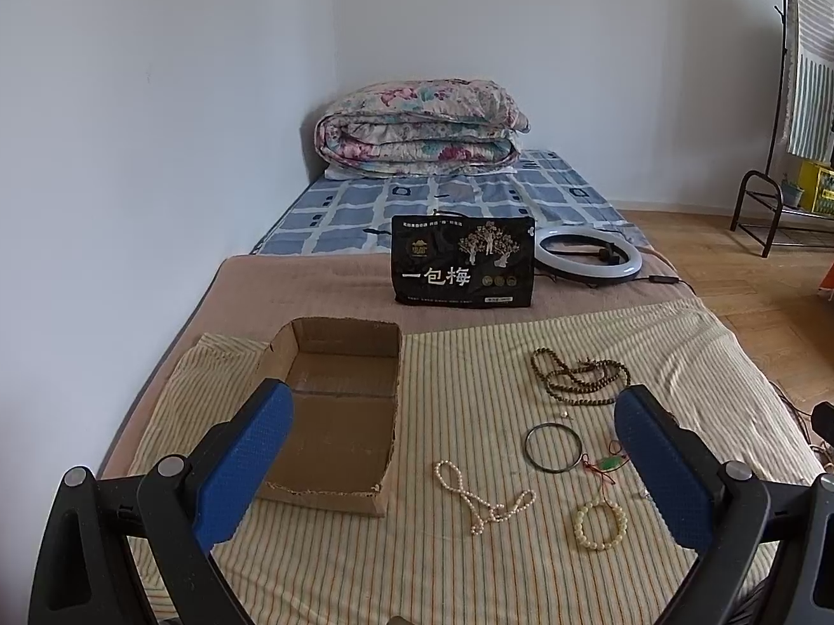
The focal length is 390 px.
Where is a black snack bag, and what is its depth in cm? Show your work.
Pixel: (463, 261)
Edges: (390, 261), (535, 261)
Span in pixels = 535 − 390 = 145 px
True span ≈ 23.8 cm
Distance from the camera = focal length × true span ÷ span in pixels = 390 × 23.8 ÷ 145 = 64.0 cm
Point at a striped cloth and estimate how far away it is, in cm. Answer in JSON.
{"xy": [485, 572], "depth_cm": 28.7}
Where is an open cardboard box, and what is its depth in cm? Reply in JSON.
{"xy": [334, 414], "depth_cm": 44.8}
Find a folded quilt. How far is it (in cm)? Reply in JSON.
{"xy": [420, 125], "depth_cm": 127.1}
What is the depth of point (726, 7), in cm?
134.5
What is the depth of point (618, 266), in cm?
70.3
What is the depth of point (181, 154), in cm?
57.2
